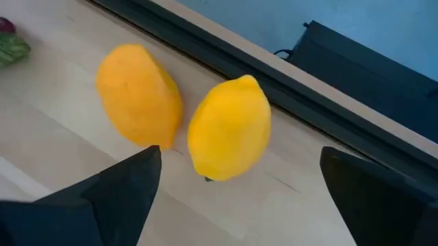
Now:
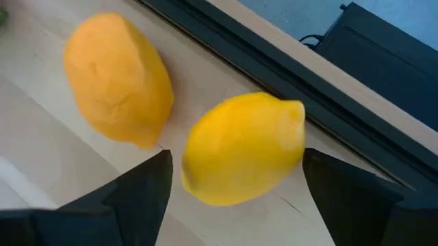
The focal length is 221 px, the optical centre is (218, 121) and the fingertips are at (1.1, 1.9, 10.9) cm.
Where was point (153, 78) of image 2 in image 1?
[170, 91]
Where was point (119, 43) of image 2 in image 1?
[144, 65]
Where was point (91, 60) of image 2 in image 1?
[123, 80]
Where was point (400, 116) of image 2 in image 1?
[360, 107]
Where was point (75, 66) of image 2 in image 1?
[109, 86]
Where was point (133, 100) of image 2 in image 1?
[158, 109]
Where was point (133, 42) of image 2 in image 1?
[155, 64]
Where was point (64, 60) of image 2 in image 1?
[98, 82]
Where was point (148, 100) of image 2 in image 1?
[168, 109]
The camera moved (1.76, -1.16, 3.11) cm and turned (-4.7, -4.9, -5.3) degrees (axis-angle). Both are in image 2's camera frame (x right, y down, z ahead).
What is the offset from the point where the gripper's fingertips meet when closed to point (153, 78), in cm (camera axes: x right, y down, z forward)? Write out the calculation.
Match in image 1: (170, 91)
Lens distortion: small
Corrected for the turn = (170, 91) rotated by (4.7, 4.9, 5.3) degrees = (193, 69)
Disparity in x = 193 - 153 = 40 px
Pixels from centre = 193 - 218 = -25 px
Depth = (focal length × move right - pixels from centre × move ahead) / disparity = (221 × 1.76 - (-25) × 3.11) / 40 = (388.96 - (-77.75)) / 40 = 466.71 / 40 = 11.7 cm
Right of the camera = (x - centre x) × depth / focal length = (153 - 218) × 11.7 / 221 = -3.4 cm
Down from the camera = (y - centre y) × depth / focal length = (78 - 121) × 11.7 / 221 = -2.3 cm
From the fingertips = (right, down, depth) - fingertips = (-3.4, -2.3, 11.7) - (1.1, 1.9, 10.9) = (-4.5, -4.2, 0.8) cm
Between the fingers? no
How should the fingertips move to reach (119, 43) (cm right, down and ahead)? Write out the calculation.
Match in image 1: (144, 65)
Lens distortion: small
Corrected for the turn = (144, 65) rotated by (4.7, 4.9, 5.3) degrees = (169, 41)
Disparity in x = 169 - 119 = 50 px
Pixels from centre = 169 - 218 = -49 px
Depth = (focal length × move right - pixels from centre × move ahead) / disparity = (221 × 1.76 - (-49) × 3.11) / 50 = (388.96 - (-152.39)) / 50 = 541.35 / 50 = 10.8 cm
Right of the camera = (x - centre x) × depth / focal length = (119 - 218) × 10.8 / 221 = -4.8 cm
Down from the camera = (y - centre y) × depth / focal length = (43 - 121) × 10.8 / 221 = -3.8 cm
From the fingertips = (right, down, depth) - fingertips = (-4.8, -3.8, 10.8) - (1.1, 1.9, 10.9) = (-5.9, -5.7, -0.1) cm
Between the fingers? no
